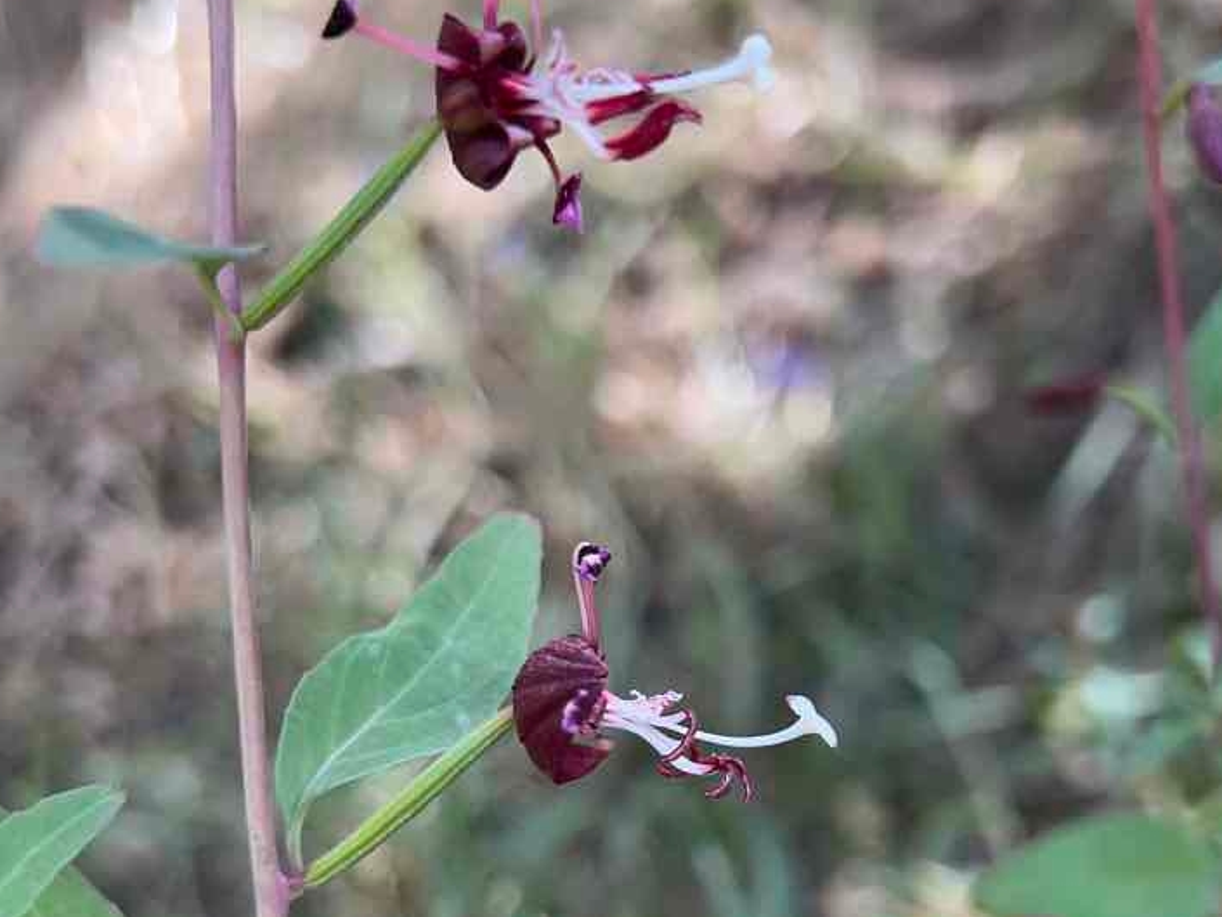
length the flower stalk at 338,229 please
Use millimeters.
16 mm.
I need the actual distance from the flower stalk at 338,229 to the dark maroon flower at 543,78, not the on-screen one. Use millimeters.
14 mm.
